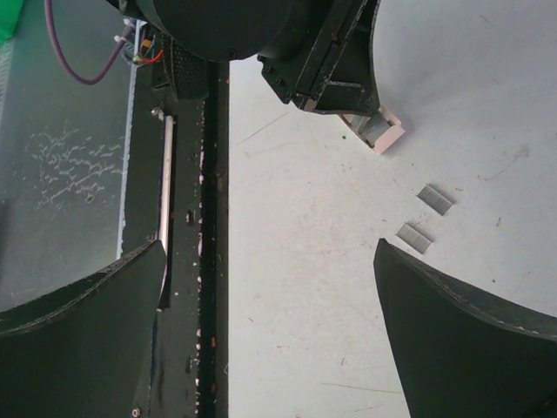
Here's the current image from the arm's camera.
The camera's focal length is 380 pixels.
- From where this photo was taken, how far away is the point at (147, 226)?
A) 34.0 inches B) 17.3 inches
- B
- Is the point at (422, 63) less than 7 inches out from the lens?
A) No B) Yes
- A
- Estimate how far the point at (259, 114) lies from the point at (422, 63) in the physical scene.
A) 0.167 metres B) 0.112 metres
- A
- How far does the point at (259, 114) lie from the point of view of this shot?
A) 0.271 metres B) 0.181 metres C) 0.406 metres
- C
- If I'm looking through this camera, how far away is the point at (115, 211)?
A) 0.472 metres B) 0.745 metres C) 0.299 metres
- A
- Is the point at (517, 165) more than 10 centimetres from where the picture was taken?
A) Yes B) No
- A
